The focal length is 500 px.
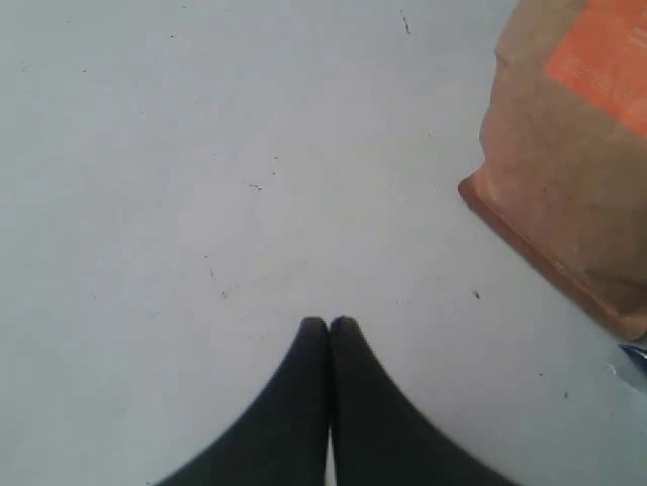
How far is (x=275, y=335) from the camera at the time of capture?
0.248m

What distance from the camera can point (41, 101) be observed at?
0.398 m

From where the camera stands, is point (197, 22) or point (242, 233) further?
point (197, 22)

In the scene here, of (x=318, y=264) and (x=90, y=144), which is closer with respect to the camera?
(x=318, y=264)

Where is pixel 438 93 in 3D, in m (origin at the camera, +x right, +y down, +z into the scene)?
(0.090, -0.098, 0.387)

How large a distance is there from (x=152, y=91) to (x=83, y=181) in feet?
0.353

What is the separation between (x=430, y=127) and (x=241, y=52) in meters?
0.186

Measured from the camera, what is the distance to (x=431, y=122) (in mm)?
363

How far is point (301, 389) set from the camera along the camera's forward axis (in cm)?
8.4

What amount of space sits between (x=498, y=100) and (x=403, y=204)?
81mm

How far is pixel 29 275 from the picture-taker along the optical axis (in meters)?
0.279

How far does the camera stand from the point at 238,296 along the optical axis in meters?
0.265

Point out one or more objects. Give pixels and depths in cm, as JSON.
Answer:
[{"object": "orange label", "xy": [607, 65], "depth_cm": 21.0}]

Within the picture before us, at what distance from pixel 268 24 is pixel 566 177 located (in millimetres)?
325

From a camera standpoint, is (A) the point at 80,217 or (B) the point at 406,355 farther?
(A) the point at 80,217

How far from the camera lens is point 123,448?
21.5cm

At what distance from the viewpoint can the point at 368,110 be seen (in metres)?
0.376

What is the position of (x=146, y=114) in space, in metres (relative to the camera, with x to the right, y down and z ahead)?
(-0.134, -0.080, 0.382)
